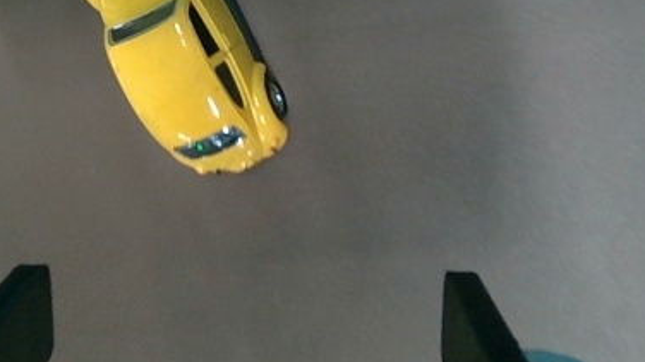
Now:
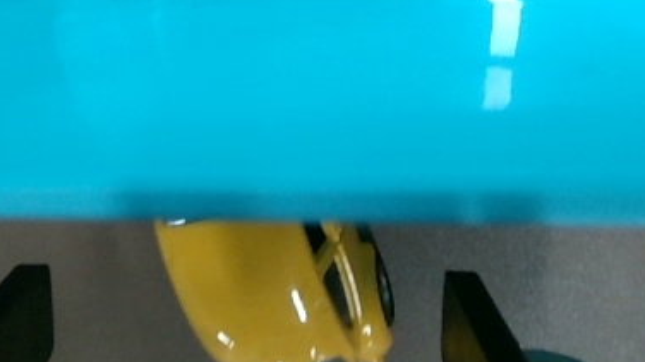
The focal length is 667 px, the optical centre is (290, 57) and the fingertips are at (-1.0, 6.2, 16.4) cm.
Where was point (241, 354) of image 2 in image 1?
[167, 131]
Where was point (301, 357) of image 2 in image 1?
[210, 129]
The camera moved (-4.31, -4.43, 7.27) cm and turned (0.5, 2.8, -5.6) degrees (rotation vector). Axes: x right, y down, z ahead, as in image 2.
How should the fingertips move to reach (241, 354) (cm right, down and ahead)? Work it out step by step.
In image 1: (167, 131)
Lens distortion: small
Corrected for the turn = (167, 131) rotated by (-0.5, -2.8, 5.6) degrees = (126, 124)
Disparity in y = 124 - 354 = -230 px
Pixels from centre = 124 - 57 = 67 px
Depth = (focal length * move down - pixels from centre * move ahead) / disparity = (667 * (-4.43) - 67 * 7.27) / (-230) = (-2954.81 - 487.09) / (-230) = -3441.9 / (-230) = 15.0 cm
Right of the camera = (x - centre x) * depth / focal length = (241 - 290) * 15.0 / 667 = -1.1 cm
Down from the camera = (y - centre y) * depth / focal length = (354 - 57) * 15.0 / 667 = 6.7 cm
From the fingertips = (right, down, depth) - fingertips = (-1.1, 6.7, 15.0) - (-1.0, 6.2, 16.4) = (-0.1, 0.5, -1.4) cm
Is that point where the fingertips would close? yes
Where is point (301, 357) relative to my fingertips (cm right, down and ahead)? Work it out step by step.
In image 1: (210, 129)
Lens distortion: small
Corrected for the turn = (210, 129) rotated by (-0.5, -2.8, 5.6) degrees = (170, 126)
Disparity in y = 126 - 357 = -231 px
Pixels from centre = 126 - 57 = 69 px
Depth = (focal length * move down - pixels from centre * move ahead) / disparity = (667 * (-4.43) - 69 * 7.27) / (-231) = (-2954.81 - 501.63) / (-231) = -3456.44 / (-231) = 15.0 cm
Right of the camera = (x - centre x) * depth / focal length = (301 - 290) * 15.0 / 667 = 0.2 cm
Down from the camera = (y - centre y) * depth / focal length = (357 - 57) * 15.0 / 667 = 6.7 cm
From the fingertips = (right, down, depth) - fingertips = (0.2, 6.7, 15.0) - (-1.0, 6.2, 16.4) = (1.2, 0.5, -1.4) cm
Is that point where the fingertips would close? yes
